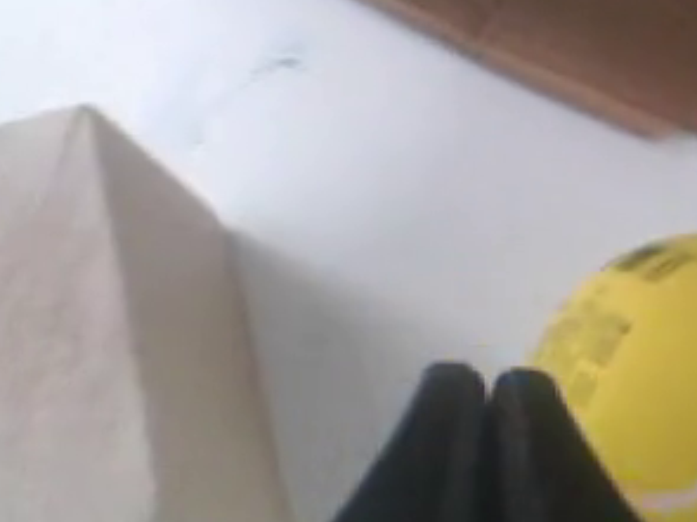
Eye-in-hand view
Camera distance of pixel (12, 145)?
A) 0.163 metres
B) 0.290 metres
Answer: A
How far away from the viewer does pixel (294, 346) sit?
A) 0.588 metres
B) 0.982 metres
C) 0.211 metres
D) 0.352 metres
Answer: C
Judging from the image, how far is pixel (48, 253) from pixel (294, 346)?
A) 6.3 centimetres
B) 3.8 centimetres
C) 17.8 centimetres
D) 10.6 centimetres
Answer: A
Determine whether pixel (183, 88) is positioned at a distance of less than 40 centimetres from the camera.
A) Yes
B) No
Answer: A
